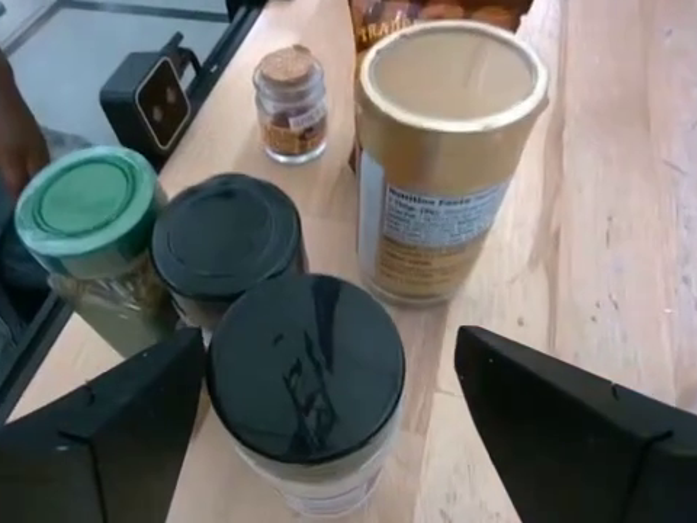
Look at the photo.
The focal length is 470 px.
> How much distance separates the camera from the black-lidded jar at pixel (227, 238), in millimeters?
131mm
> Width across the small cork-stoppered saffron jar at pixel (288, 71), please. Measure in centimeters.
4.0cm
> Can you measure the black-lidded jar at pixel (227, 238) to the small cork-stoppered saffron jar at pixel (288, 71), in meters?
0.156m
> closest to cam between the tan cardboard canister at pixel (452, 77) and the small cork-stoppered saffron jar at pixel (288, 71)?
the tan cardboard canister
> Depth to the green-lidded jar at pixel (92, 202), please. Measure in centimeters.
14.6cm
